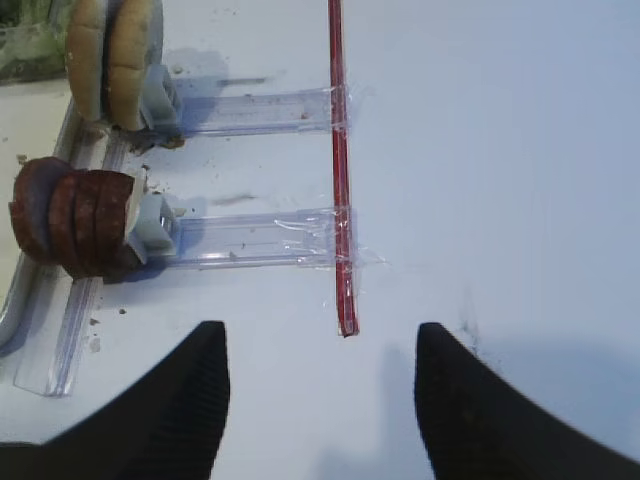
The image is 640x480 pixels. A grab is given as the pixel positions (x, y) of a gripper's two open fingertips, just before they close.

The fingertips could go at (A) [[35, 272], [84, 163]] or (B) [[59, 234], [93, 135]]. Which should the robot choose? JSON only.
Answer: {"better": "A", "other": "finger_hits_object"}

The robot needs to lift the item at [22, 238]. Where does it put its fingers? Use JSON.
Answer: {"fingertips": [[92, 293], [127, 163]]}

